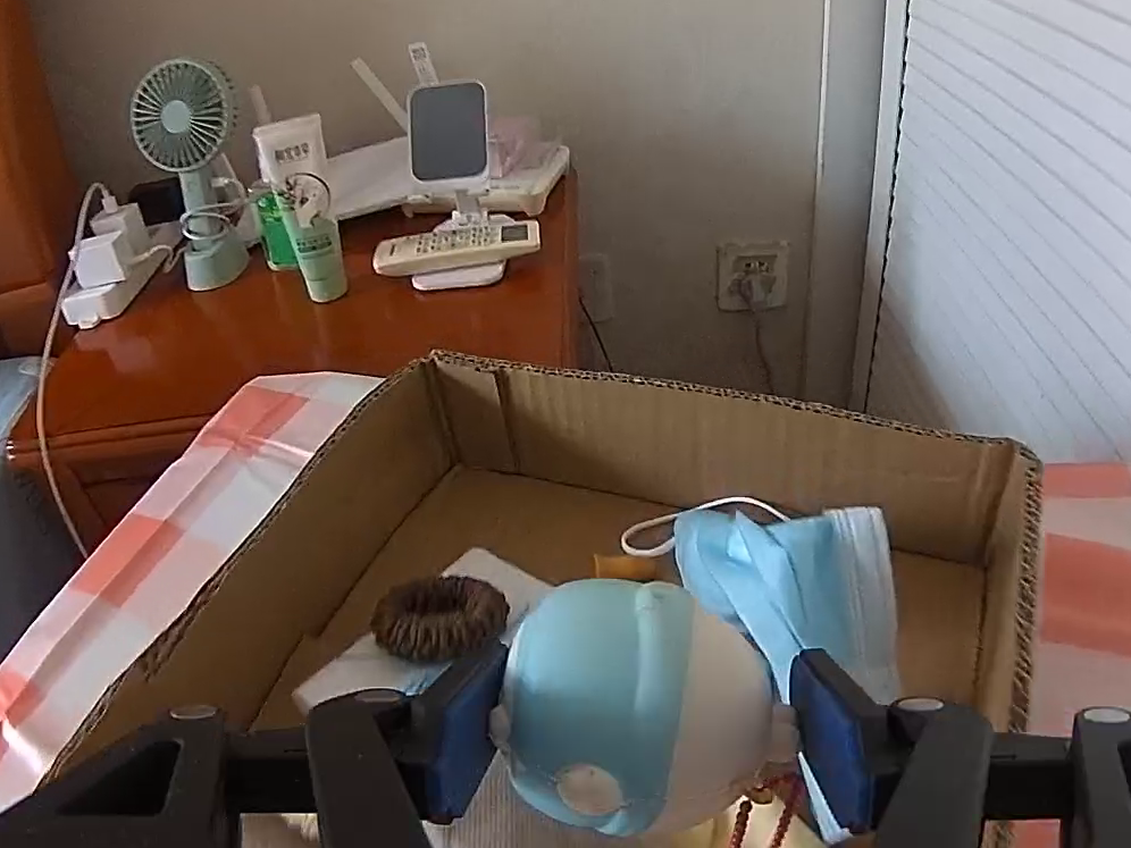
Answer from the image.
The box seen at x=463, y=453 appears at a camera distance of 38.2 cm.
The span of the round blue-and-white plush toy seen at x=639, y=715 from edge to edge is 4.0 cm.
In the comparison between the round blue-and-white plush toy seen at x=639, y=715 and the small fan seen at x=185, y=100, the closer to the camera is the round blue-and-white plush toy.
